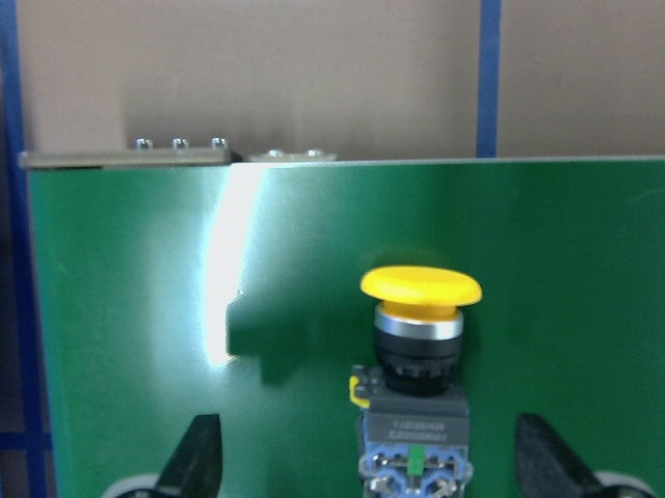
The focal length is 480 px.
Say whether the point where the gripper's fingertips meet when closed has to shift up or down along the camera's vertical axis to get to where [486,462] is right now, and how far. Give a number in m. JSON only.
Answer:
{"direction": "down", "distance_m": 0.025}

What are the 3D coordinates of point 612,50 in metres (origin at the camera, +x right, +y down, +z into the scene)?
(0.136, -0.099, 0.236)

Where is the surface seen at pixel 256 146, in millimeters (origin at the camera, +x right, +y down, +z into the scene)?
(-40, -53, 245)

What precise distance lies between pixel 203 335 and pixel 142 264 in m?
0.036

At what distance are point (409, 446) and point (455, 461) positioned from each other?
17 millimetres

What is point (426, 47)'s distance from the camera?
238 mm

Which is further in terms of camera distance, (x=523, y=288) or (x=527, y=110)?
(x=527, y=110)

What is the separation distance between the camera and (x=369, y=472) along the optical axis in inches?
6.51

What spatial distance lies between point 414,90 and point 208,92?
0.103 metres

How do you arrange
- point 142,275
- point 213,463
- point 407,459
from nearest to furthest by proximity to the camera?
point 213,463
point 407,459
point 142,275

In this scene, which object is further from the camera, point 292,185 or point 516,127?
point 516,127

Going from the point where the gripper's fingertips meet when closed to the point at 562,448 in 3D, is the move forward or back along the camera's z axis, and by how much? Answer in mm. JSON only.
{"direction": "back", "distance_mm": 38}

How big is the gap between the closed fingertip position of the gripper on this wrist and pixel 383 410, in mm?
6

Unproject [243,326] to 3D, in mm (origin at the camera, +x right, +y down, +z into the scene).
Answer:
(-35, 29, 185)

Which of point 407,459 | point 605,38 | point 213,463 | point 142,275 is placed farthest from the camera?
point 605,38

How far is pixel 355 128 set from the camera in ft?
0.796

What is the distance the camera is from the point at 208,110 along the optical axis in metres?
0.243

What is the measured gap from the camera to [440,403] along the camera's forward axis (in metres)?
0.163

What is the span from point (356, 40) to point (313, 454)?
0.191 m

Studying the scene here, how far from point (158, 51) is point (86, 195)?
3.94 inches

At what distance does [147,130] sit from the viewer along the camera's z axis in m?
0.245

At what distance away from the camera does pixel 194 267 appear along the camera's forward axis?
0.601ft

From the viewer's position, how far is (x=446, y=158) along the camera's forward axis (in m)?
0.243

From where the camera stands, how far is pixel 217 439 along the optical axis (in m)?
0.142

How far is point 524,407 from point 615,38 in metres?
0.184

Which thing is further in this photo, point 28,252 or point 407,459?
point 28,252

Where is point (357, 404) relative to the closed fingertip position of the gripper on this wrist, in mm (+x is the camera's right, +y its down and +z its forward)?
(-4, -1, 17)
